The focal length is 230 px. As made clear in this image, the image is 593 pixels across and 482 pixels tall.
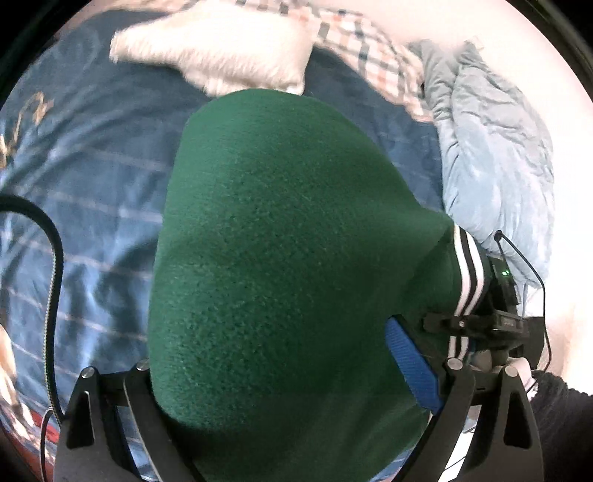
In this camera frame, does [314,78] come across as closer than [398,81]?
Yes

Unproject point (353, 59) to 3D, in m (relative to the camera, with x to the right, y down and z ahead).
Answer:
(0.142, -0.482, 0.427)

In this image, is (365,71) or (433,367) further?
(365,71)

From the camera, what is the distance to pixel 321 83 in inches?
13.65

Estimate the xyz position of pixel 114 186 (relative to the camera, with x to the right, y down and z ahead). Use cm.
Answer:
(-22.7, -7.5, 20.6)

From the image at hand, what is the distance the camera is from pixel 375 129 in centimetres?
37.6

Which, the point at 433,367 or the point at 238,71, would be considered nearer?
the point at 433,367

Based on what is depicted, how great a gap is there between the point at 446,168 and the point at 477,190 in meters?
0.106

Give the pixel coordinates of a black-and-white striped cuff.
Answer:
(469, 274)

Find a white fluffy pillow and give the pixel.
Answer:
[222, 52]

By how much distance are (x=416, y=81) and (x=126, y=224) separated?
0.860m

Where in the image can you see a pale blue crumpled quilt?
(493, 148)

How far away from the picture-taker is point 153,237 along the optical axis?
222mm

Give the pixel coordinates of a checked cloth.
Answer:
(371, 48)

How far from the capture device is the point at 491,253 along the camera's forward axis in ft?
1.367

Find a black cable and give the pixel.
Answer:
(58, 259)

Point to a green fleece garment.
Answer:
[282,260]

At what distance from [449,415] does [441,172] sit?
584 mm

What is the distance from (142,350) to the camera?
18.3cm

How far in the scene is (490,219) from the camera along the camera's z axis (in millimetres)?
371

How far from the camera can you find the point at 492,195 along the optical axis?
369 mm

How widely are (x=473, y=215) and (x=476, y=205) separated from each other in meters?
0.024

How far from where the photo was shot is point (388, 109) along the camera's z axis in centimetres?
42.8
